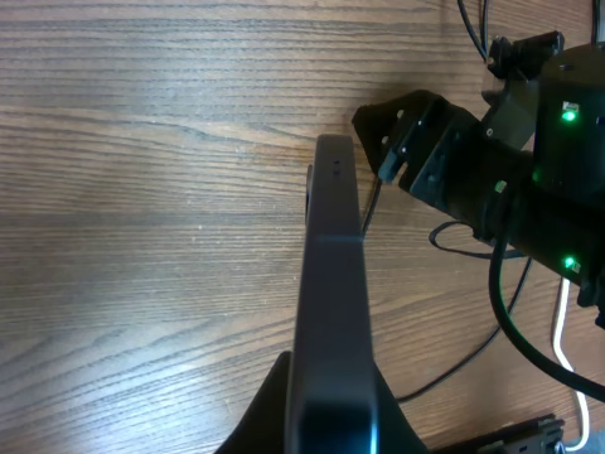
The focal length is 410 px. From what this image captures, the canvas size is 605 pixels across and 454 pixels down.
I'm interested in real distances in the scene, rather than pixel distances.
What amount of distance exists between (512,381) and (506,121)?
0.396 m

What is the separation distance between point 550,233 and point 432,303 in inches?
9.32

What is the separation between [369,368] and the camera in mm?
60

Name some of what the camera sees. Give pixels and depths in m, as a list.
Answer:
- phone (330, 266): 0.077 m

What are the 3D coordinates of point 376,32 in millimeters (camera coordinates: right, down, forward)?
(66, -173, 362)

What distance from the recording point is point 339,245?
0.082 meters

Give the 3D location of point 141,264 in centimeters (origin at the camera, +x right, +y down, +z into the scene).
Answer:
(-12.5, 2.9, 31.9)

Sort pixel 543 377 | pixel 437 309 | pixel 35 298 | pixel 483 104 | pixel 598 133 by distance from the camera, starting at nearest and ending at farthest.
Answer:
1. pixel 598 133
2. pixel 35 298
3. pixel 483 104
4. pixel 437 309
5. pixel 543 377

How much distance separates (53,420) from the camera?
1.033 feet

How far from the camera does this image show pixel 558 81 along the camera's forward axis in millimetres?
181

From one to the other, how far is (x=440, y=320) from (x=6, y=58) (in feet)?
1.477

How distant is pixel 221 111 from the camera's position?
322 mm

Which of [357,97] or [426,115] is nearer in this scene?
[426,115]

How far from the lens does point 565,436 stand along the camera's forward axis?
609 millimetres

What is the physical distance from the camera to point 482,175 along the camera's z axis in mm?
263

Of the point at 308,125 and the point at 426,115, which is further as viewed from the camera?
the point at 308,125

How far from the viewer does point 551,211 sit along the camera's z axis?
0.226 m

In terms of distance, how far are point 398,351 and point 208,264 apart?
0.233 meters
